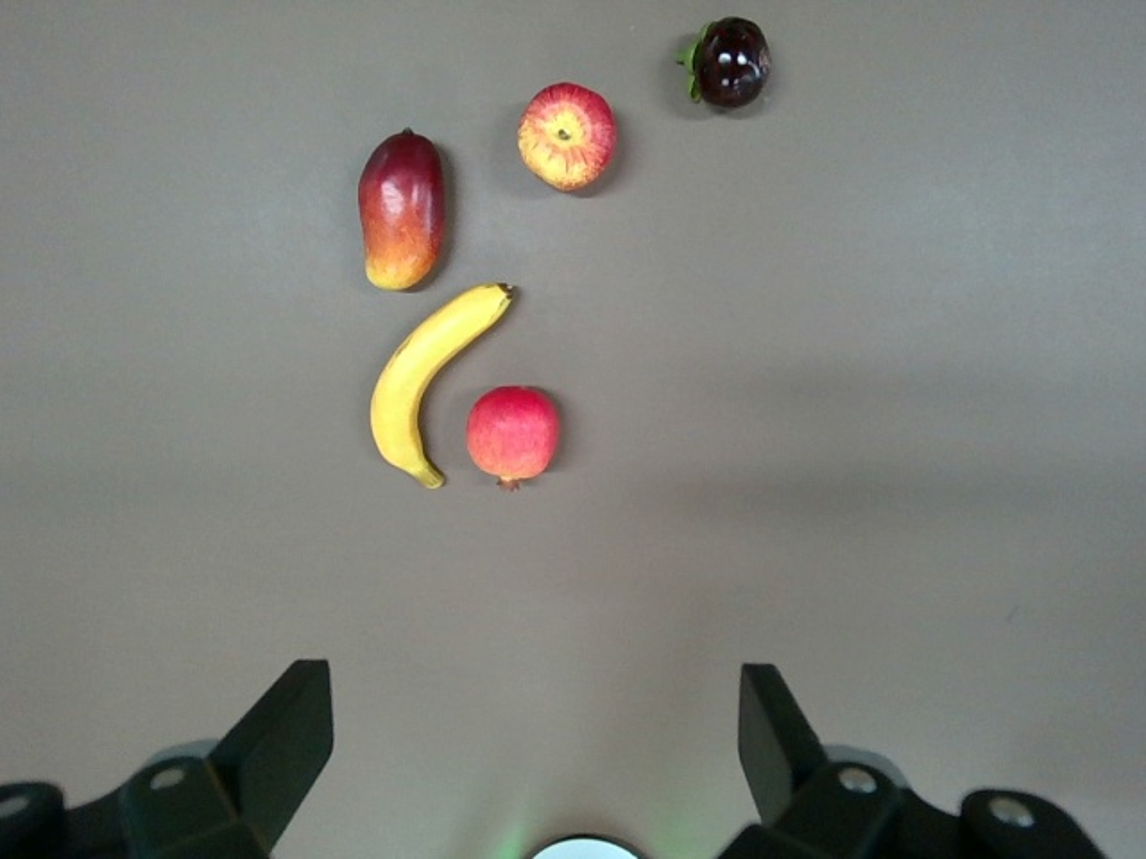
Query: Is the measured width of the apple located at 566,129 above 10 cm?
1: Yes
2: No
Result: 2: No
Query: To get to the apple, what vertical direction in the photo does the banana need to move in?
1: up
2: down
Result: 1: up
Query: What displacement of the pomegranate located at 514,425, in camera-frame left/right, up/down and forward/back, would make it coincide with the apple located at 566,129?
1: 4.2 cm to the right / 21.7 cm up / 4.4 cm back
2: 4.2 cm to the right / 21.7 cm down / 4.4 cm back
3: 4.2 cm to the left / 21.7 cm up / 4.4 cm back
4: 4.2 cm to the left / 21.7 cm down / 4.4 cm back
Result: 1: 4.2 cm to the right / 21.7 cm up / 4.4 cm back
